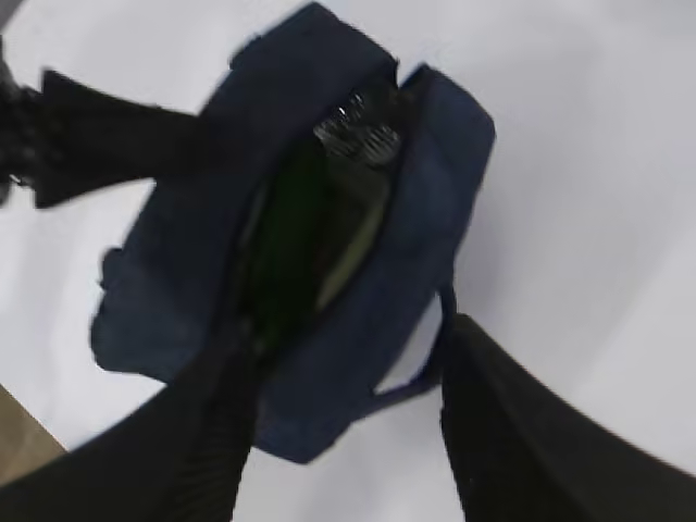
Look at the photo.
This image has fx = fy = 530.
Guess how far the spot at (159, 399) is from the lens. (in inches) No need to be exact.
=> Depth: 3 inches.
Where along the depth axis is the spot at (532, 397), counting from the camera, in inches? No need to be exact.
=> Close to 3 inches.
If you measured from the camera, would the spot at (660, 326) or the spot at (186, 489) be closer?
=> The spot at (186, 489) is nearer the lens.
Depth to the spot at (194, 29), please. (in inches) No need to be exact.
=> The depth is 24 inches.
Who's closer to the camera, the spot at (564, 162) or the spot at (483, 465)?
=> The spot at (483, 465) is closer.
